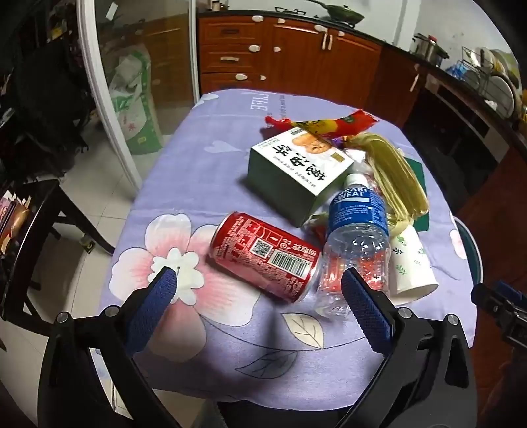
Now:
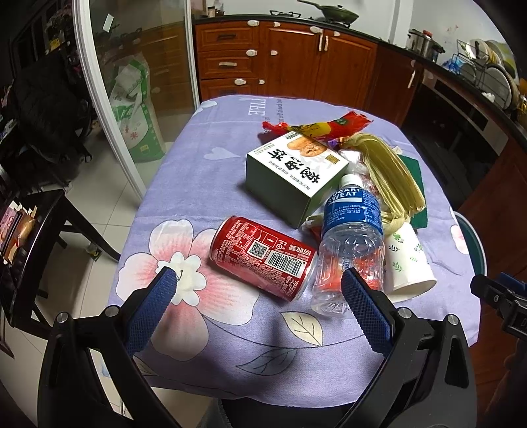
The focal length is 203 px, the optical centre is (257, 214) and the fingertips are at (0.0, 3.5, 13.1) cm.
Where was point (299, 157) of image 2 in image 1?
[305, 154]
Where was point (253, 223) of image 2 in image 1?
[256, 220]
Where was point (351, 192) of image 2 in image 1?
[358, 191]
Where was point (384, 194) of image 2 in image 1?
[388, 195]
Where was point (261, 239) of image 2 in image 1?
[265, 237]
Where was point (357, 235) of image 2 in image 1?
[364, 236]
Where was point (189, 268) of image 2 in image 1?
[186, 265]
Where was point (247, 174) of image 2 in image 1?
[250, 169]
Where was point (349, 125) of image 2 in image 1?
[356, 124]
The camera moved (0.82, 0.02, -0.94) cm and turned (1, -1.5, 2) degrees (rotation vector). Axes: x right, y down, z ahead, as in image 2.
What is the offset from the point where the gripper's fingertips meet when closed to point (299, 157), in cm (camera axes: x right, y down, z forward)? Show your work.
In image 1: (305, 154)
Lens distortion: small
Corrected for the turn = (305, 154) rotated by (-1, 1.5, -2) degrees = (308, 156)
Parallax in x = 308 - 299 = 9 px, too small to triangulate
Depth by eye: about 24.3 cm
Right of the camera: about 5.3 cm
Down from the camera: about -7.1 cm
Offset = (right, down, depth) - fingertips = (5.3, -7.1, 24.3) - (0.0, 3.5, 13.1) = (5.3, -10.6, 11.2) cm
Between the fingers? no
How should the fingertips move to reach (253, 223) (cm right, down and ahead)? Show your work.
In image 1: (256, 220)
Lens distortion: small
Corrected for the turn = (256, 220) rotated by (-1, 1.5, -2) degrees = (262, 223)
Parallax in x = 262 - 253 = 9 px, too small to triangulate
Depth by eye: about 19.8 cm
Right of the camera = (x - centre x) * depth / focal length = (253 - 257) * 19.8 / 203 = -0.4 cm
Down from the camera = (y - centre y) * depth / focal length = (223 - 214) * 19.8 / 203 = 0.9 cm
Offset = (right, down, depth) - fingertips = (-0.4, 0.9, 19.8) - (0.0, 3.5, 13.1) = (-0.4, -2.6, 6.7) cm
Between the fingers? no
